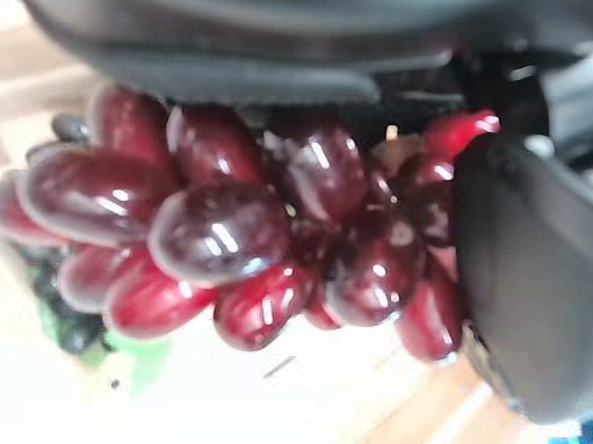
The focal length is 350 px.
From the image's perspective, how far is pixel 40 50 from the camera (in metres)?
0.164

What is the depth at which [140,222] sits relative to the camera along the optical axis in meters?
0.076

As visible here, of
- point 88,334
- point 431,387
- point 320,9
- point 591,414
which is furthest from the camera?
point 431,387

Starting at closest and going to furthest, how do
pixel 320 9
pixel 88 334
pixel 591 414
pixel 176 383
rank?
pixel 320 9
pixel 591 414
pixel 88 334
pixel 176 383

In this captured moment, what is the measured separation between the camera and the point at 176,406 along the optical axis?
26.8cm

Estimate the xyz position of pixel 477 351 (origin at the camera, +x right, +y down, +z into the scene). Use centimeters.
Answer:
(4.4, 3.1, 8.0)

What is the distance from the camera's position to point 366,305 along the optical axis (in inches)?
2.77

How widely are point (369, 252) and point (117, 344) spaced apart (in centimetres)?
21.3

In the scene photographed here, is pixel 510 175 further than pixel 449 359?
No

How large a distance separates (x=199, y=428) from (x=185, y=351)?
0.201 ft

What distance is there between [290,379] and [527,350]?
0.938 ft

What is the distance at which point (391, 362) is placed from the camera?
380mm

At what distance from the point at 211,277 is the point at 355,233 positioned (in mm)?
31

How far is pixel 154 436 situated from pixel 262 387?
8.6 cm

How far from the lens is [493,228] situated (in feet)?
0.195

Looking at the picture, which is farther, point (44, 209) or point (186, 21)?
point (44, 209)

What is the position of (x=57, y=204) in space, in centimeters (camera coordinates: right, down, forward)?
(-4.5, -0.3, 7.3)

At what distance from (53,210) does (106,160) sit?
13 millimetres

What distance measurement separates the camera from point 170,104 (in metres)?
0.086

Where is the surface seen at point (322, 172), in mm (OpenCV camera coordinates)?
(6, -11, 76)

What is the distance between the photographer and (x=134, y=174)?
7.7 cm

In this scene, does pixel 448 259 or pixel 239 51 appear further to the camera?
pixel 448 259

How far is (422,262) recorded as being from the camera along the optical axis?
0.249 feet
